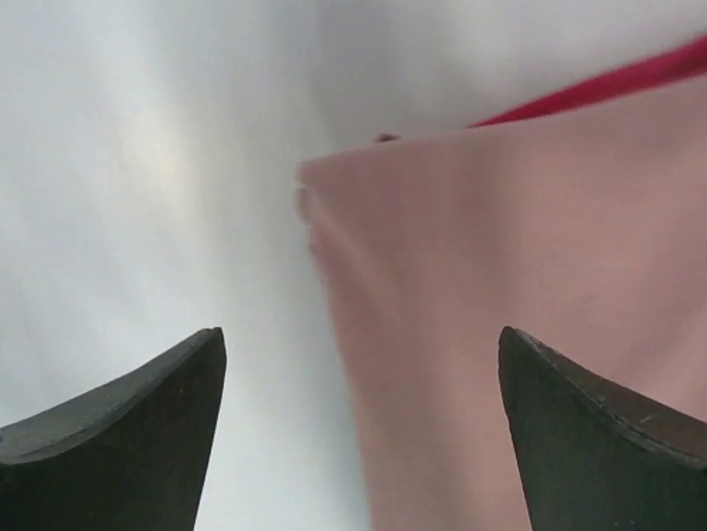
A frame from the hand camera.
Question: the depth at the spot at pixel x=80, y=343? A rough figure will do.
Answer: Depth: 0.35 meters.

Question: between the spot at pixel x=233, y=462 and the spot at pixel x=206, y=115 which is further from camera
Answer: The spot at pixel x=233, y=462 is the more distant one.

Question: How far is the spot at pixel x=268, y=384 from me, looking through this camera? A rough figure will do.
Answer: Depth: 0.33 meters.

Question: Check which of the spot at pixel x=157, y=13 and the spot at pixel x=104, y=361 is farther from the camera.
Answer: The spot at pixel x=104, y=361 is deeper.

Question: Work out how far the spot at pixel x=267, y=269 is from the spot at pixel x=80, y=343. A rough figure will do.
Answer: roughly 0.14 meters

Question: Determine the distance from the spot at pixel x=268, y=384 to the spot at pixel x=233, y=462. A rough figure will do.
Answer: Around 0.06 meters.

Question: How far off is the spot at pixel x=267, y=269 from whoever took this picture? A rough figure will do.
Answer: I'd estimate 0.31 meters.

